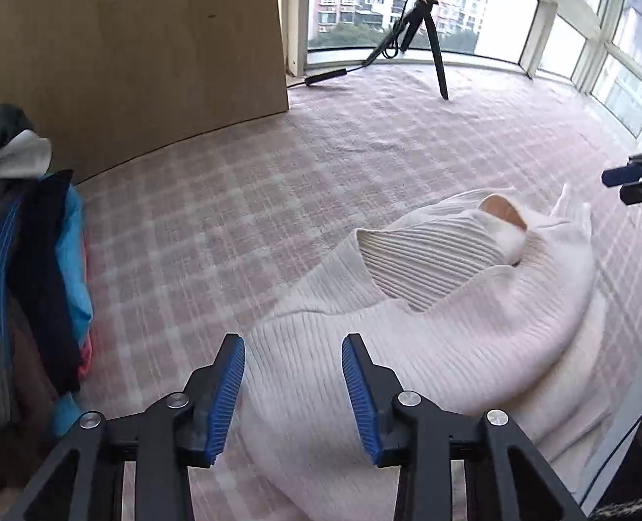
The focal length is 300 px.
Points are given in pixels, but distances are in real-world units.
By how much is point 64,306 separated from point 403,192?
1.116ft

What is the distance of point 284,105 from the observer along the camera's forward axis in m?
0.379

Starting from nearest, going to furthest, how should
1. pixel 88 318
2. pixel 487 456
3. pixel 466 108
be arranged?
pixel 487 456 < pixel 88 318 < pixel 466 108

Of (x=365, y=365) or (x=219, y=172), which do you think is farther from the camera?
(x=219, y=172)

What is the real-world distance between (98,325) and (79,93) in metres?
0.272

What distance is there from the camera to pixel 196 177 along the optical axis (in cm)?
30.7

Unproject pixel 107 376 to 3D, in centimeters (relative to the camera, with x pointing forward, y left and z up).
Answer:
(18.8, 17.2, -9.6)

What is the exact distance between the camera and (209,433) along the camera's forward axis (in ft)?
0.215

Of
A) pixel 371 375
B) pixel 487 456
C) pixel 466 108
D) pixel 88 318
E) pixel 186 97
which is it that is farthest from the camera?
pixel 466 108

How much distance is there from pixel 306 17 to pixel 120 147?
363mm

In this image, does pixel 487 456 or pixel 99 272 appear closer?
pixel 487 456

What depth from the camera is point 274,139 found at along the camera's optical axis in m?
0.349

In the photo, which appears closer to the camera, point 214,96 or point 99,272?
point 99,272

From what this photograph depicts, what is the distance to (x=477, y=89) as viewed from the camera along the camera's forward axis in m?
0.529

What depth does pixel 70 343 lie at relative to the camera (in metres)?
0.157

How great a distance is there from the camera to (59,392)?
0.440ft

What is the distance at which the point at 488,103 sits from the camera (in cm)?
49.7

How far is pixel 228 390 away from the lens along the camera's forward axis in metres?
0.090

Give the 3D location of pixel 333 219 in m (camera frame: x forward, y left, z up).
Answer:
(0.289, -0.012, 0.040)

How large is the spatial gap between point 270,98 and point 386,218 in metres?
0.230

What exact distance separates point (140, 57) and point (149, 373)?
0.335 m

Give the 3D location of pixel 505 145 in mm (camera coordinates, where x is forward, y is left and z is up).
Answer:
(412, -313, 190)

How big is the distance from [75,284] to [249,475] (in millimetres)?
200
